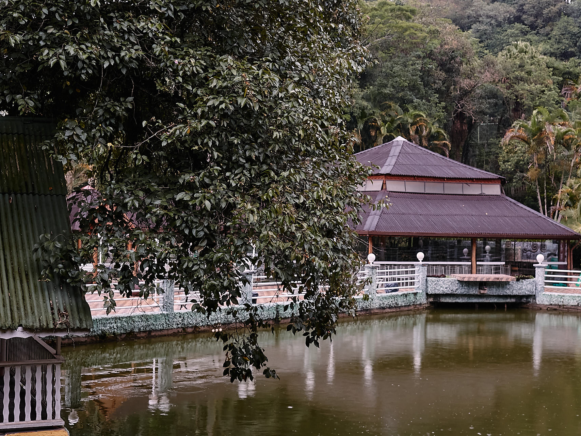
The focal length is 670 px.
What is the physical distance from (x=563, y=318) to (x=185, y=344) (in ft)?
36.1

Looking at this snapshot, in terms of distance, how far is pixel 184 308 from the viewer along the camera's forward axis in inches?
603

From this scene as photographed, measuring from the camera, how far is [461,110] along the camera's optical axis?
125 ft

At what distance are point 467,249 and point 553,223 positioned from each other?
3.68 metres

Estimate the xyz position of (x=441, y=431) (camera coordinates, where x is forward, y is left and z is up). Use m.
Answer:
(8.53, -1.90, -2.68)

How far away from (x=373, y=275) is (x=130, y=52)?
13.7m

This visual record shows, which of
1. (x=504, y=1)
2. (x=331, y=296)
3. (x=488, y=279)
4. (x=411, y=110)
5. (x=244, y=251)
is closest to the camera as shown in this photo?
(x=244, y=251)

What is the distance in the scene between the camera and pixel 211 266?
6570 millimetres

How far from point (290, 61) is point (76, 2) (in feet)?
8.58

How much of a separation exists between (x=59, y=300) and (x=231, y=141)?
88.4 inches

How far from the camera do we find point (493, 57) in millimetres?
38206

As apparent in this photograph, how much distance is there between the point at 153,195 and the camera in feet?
22.3

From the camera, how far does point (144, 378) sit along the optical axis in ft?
36.5

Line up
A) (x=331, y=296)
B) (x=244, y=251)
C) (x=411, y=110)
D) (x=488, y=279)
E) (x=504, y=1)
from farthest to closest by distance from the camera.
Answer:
(x=504, y=1), (x=411, y=110), (x=488, y=279), (x=331, y=296), (x=244, y=251)

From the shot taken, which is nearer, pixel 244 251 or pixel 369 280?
pixel 244 251

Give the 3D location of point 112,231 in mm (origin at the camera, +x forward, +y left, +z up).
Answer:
(6693, 1779, -137)

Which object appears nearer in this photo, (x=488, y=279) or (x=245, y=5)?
(x=245, y=5)

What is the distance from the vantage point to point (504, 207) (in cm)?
2379

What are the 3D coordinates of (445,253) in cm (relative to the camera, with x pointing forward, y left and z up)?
(2481, -567, -130)

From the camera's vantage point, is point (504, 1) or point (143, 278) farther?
point (504, 1)

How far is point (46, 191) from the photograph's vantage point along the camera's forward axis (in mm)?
6596

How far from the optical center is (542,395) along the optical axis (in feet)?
34.6

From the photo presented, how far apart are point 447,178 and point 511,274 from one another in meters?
4.07
